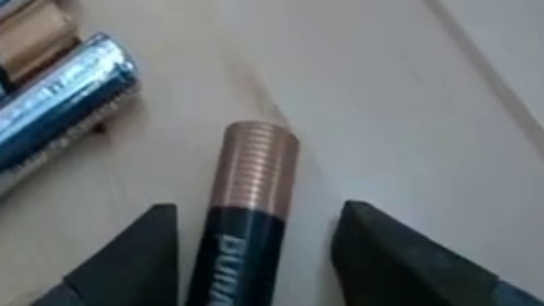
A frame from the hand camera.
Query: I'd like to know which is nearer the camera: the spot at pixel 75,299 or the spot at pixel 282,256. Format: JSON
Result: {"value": "spot at pixel 75,299"}
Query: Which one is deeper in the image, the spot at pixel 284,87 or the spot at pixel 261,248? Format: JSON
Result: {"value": "spot at pixel 284,87"}
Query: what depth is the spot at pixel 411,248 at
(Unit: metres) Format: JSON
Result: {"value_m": 0.087}
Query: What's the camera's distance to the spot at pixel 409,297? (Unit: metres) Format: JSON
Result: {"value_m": 0.080}
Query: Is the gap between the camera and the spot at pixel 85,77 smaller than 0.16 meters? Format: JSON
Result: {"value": true}
